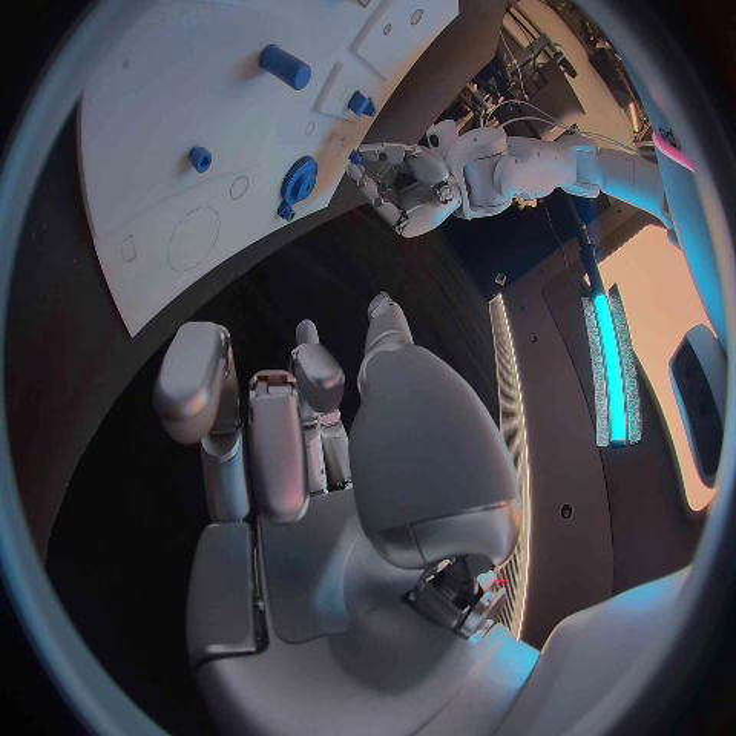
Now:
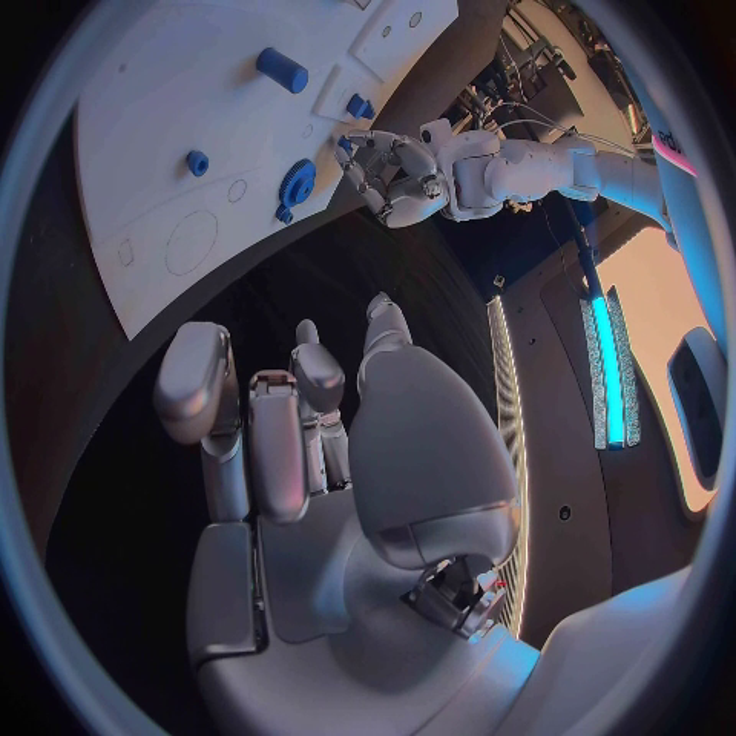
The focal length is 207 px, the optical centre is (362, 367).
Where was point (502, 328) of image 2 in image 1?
[503, 326]
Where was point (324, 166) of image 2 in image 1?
[325, 163]
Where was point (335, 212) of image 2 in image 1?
[336, 210]
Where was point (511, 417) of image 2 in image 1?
[512, 414]
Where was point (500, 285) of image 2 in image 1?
[502, 284]
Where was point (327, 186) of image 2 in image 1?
[328, 183]
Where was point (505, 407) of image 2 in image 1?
[506, 403]
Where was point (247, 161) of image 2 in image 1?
[249, 158]
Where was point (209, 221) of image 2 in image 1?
[211, 218]
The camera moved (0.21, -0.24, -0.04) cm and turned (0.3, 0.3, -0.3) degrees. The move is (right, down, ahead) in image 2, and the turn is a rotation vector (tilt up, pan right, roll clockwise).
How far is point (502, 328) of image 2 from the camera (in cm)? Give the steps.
Same point in image 1: (503, 326)
Lens distortion: too large to triangulate
Depth by eye ≈ 255.0 cm
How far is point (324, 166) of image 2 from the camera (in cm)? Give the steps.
Same point in image 1: (325, 163)
Lens distortion: too large to triangulate
Depth by eye ≈ 25.9 cm
